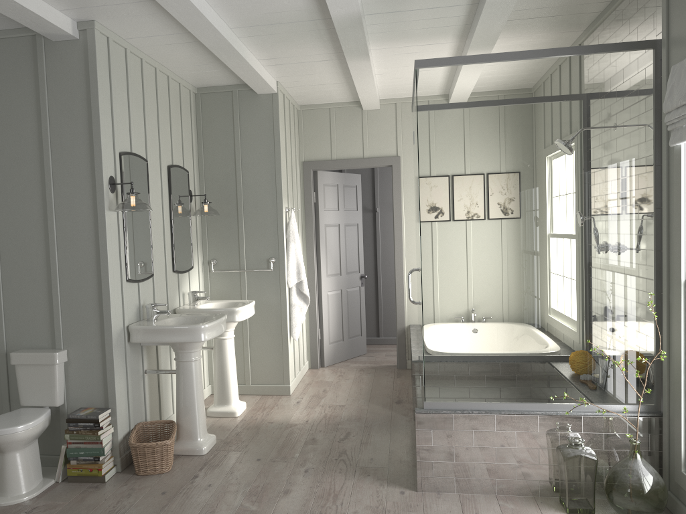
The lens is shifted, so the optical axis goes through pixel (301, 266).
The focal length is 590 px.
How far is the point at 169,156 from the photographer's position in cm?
466

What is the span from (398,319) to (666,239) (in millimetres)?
3370

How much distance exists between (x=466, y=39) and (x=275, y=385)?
3.24 meters

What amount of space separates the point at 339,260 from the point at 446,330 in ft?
11.1

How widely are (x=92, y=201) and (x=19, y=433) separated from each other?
141cm

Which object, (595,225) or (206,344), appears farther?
(206,344)

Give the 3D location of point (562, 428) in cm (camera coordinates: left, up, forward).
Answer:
(-138, -86, 313)

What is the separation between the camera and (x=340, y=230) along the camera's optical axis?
655 cm

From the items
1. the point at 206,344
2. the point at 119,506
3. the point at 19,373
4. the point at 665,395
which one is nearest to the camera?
the point at 665,395

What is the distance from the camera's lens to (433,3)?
11.5ft

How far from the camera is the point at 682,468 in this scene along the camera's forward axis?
282 cm

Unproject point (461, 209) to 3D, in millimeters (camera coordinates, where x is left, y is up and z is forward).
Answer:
(-860, 304, 3186)

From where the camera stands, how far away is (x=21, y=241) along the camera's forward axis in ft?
12.3

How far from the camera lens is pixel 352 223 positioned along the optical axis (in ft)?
22.1

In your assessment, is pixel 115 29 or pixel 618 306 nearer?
pixel 618 306

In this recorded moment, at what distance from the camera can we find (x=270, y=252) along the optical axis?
17.3 feet

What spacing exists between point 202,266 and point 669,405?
3.71 meters

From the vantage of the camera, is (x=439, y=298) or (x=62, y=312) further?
(x=62, y=312)

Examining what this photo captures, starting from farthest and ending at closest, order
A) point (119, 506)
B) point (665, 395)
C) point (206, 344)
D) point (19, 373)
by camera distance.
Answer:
point (206, 344) → point (19, 373) → point (119, 506) → point (665, 395)

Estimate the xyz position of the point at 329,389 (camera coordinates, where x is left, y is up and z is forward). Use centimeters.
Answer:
(-26, -114, 549)

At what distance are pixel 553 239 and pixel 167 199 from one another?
9.26 feet

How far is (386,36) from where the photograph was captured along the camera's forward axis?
160 inches

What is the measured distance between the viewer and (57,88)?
3.63 metres
